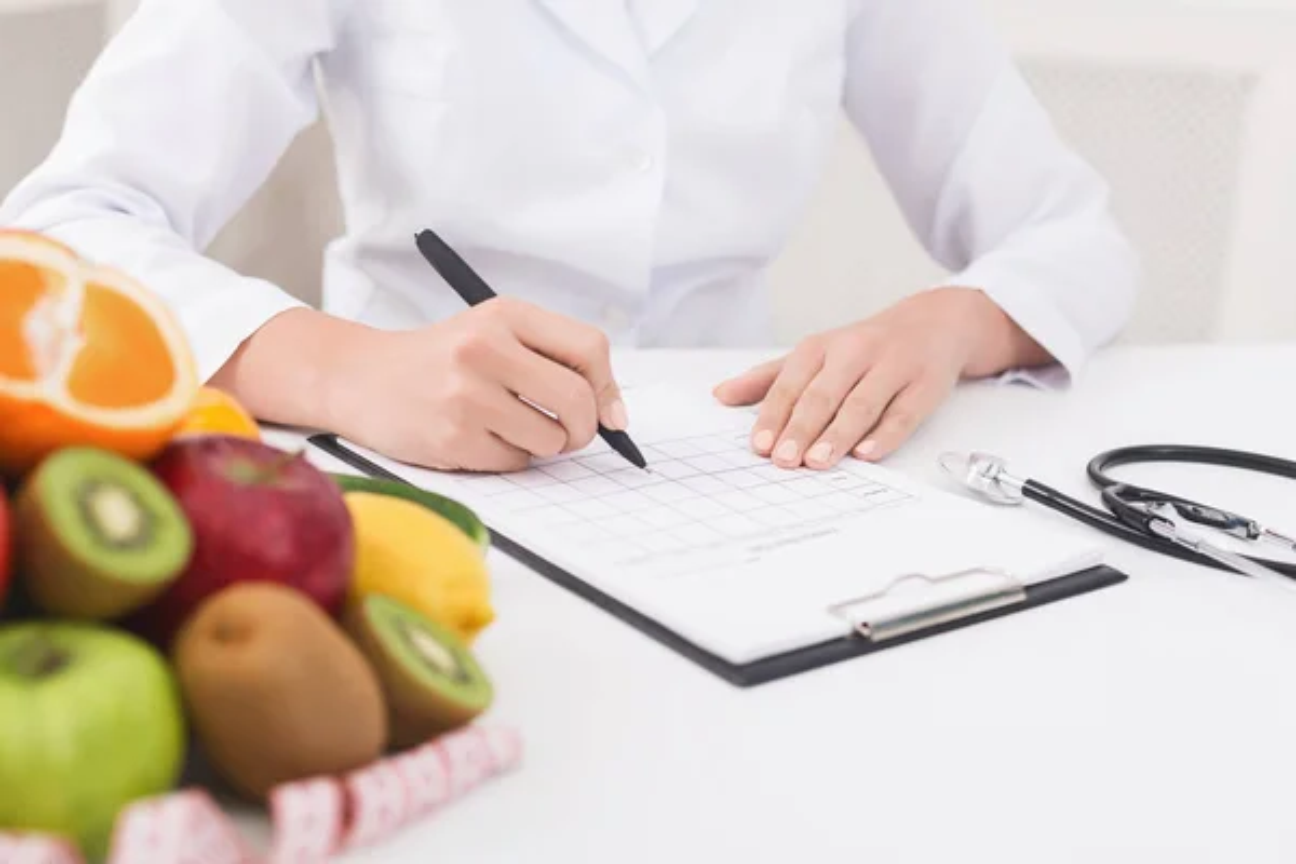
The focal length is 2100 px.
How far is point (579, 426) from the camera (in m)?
0.949
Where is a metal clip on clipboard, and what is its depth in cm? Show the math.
Position in the image: (929, 601)
Edges: (830, 612), (1022, 584)
Size in pixels = √((1022 - 830)² + (612 - 584)²) = 194 px
Actual size ≈ 7.5 cm
Depth = focal length × actual size / size in pixels = 2100 × 7.5 / 194 = 81.2 cm
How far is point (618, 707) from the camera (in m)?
0.730
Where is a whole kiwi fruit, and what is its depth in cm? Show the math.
Position in the image: (277, 690)
Edges: (197, 608), (353, 767)
Size in pixels = √((353 - 197)² + (767 - 608)²) = 223 px
Actual size ≈ 6.4 cm
Depth = focal length × actual size / size in pixels = 2100 × 6.4 / 223 = 60.3 cm
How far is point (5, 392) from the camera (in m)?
0.629
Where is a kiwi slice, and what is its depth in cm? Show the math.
Position in the image: (98, 534)
Edges: (20, 489), (173, 577)
Size in pixels = √((173 - 20)² + (577 - 489)²) = 177 px
Actual size ≈ 5.1 cm
Depth = focal length × actual size / size in pixels = 2100 × 5.1 / 177 = 60.5 cm
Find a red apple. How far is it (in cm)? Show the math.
Position in the image: (251, 525)
Edges: (195, 532), (348, 517)
Size in pixels = √((348 - 195)² + (532 - 517)²) = 154 px
Actual size ≈ 4.7 cm
Depth = focal length × actual size / size in pixels = 2100 × 4.7 / 154 = 64.1 cm
